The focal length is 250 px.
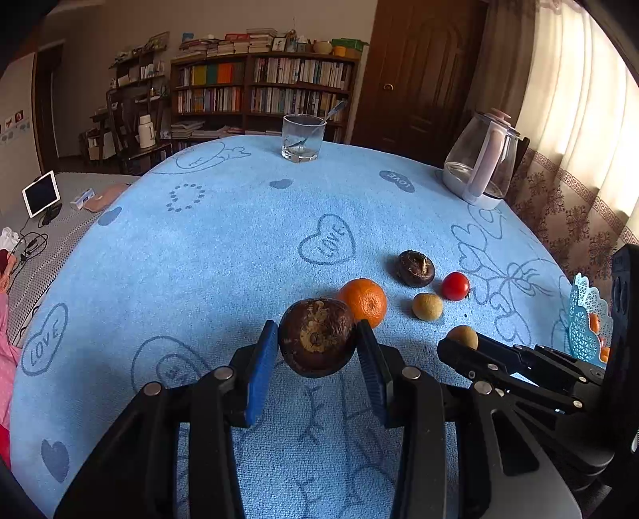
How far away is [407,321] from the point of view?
197 millimetres

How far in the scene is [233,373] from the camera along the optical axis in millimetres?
76

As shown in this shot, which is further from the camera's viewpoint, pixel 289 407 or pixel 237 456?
pixel 289 407

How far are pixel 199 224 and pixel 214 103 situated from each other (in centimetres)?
210.0

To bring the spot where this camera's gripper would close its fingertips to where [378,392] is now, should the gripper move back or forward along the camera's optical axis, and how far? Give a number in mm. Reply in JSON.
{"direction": "back", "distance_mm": 56}

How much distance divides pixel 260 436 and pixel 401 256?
0.647ft

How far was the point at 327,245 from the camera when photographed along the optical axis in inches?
9.92

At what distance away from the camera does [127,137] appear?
1.371 meters

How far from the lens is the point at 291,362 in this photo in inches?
4.50

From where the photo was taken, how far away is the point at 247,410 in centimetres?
6.5

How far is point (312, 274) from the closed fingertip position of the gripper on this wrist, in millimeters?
93

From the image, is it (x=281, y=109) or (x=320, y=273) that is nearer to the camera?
(x=320, y=273)

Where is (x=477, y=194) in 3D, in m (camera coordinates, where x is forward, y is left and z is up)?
(0.365, -0.291, 0.124)

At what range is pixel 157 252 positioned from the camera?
20.1 centimetres

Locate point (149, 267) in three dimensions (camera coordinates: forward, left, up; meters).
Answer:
(0.187, 0.154, -0.004)

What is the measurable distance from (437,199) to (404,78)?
5.734 feet

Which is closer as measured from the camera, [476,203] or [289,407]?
[289,407]

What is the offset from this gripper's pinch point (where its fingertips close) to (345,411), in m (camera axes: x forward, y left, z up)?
(0.007, -0.018, -0.061)

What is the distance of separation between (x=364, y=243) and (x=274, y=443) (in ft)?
0.692

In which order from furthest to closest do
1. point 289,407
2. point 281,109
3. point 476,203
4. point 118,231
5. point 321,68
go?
point 281,109 → point 321,68 → point 476,203 → point 118,231 → point 289,407

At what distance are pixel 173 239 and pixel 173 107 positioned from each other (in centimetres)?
236.6

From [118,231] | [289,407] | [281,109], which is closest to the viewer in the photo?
[289,407]

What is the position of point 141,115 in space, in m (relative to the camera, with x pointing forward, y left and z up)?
(1.292, 1.380, 1.163)

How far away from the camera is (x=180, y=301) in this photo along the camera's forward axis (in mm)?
175

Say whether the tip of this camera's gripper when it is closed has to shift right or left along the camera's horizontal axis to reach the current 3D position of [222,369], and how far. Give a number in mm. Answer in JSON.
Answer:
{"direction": "left", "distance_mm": 34}

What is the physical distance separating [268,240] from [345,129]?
1814 millimetres

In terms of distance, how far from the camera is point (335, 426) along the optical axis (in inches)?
5.07
